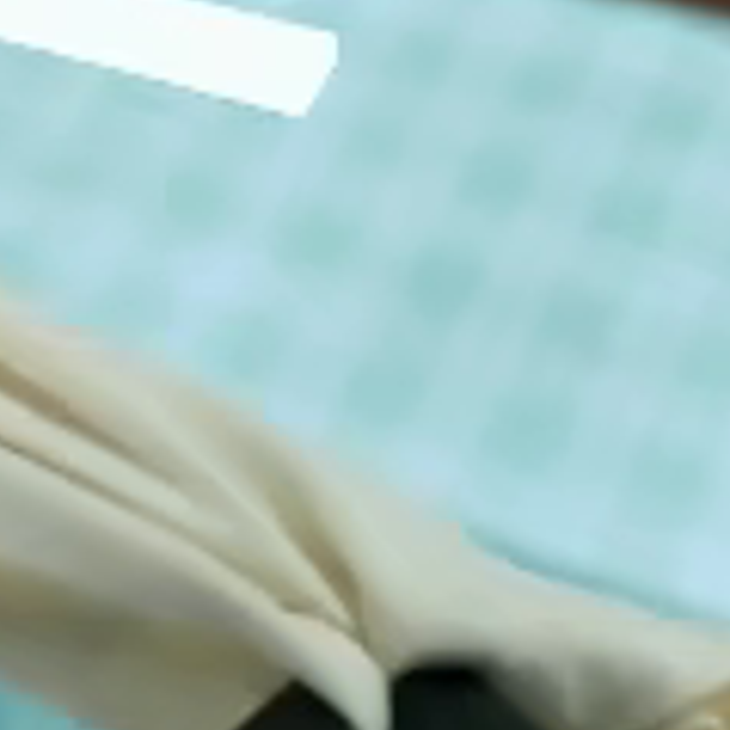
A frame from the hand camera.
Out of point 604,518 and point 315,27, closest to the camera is point 604,518.
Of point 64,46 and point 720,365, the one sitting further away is point 64,46.
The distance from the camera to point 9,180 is 84 cm.
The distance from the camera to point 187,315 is 78 cm.
